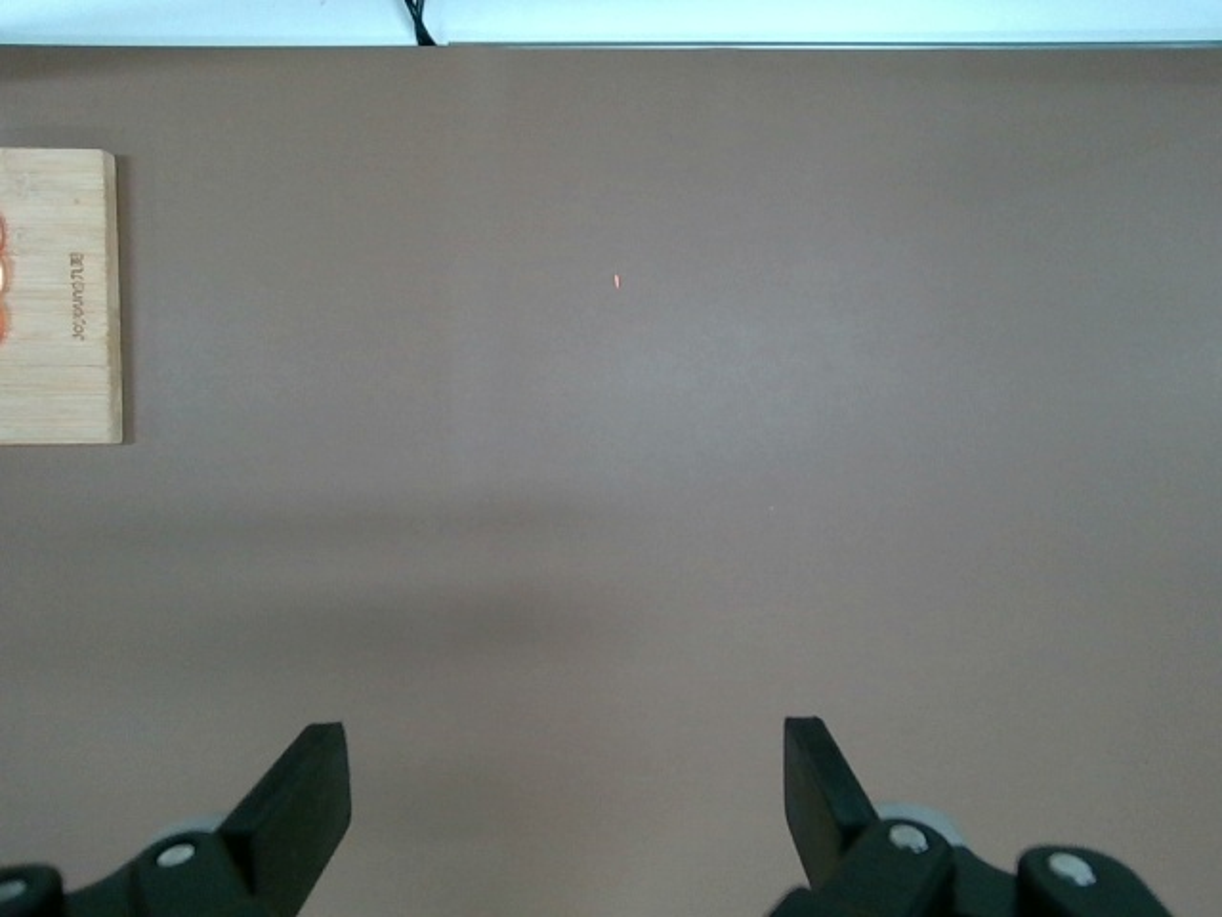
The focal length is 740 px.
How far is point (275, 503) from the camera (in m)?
0.62
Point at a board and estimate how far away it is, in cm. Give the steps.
Pixel: (58, 295)
Edge pixels: (62, 149), (62, 444)
Size in the image = 444 − 149 = 295 px
True size ≈ 23.8 cm
Depth = focal length × true size / size in the image = 740 × 23.8 / 295 = 59.7 cm
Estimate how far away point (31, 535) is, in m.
0.62
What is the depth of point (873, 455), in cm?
62.6
